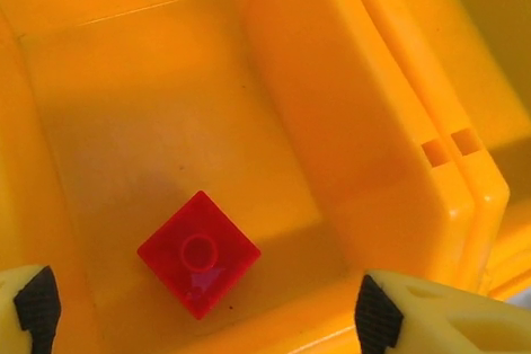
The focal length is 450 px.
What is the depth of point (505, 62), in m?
0.224
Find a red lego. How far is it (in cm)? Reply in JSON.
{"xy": [198, 253], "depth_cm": 15.9}
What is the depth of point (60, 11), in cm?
18.9
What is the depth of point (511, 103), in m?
0.218
